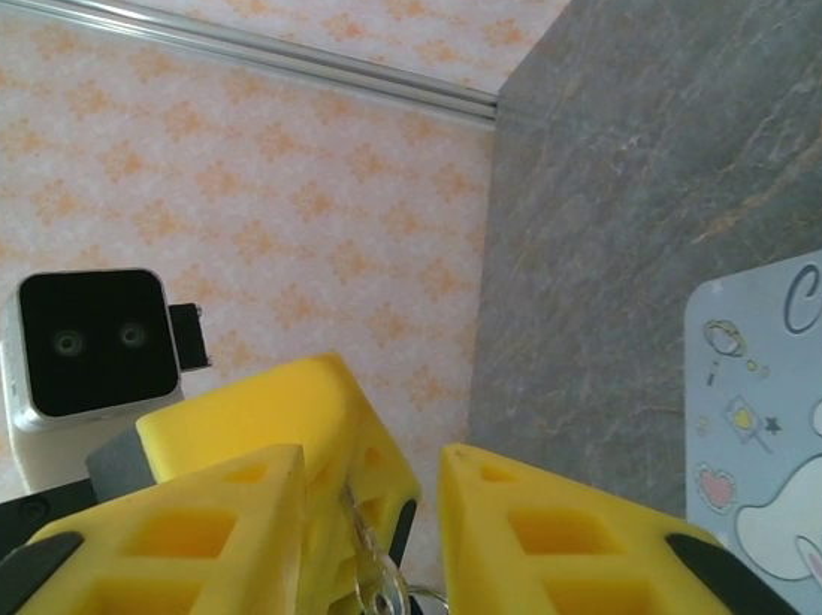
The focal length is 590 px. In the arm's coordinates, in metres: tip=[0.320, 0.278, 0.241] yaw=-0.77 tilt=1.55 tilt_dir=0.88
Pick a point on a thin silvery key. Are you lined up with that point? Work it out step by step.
Thin silvery key: at (369, 560)
Going straight down, the gripper lands at: (373, 471)
Error right in the picture ~ -0.031 m
Error up in the picture ~ 0.005 m (measured parallel to the ground, though from here the point appears below the landing spot)
Picture right, in the arm's axes = (cos(yaw), sin(yaw)) = (cos(-0.77), sin(-0.77)) = (0.718, -0.696)
Picture up, in the arm's axes = (-sin(yaw), cos(yaw)) = (0.696, 0.718)
Move = error right * picture right + error up * picture up = -0.031 * (0.718, -0.696) + 0.005 * (0.696, 0.718) = (-0.019, 0.025) m
New position = tip + move = (0.320, 0.278) + (-0.019, 0.025) = (0.301, 0.303) m
Distance to move = sqrt((-0.019)**2 + 0.025**2) = 0.031 m
Lined up (within 0.02 m)? 0.031 >= 0.02, so no
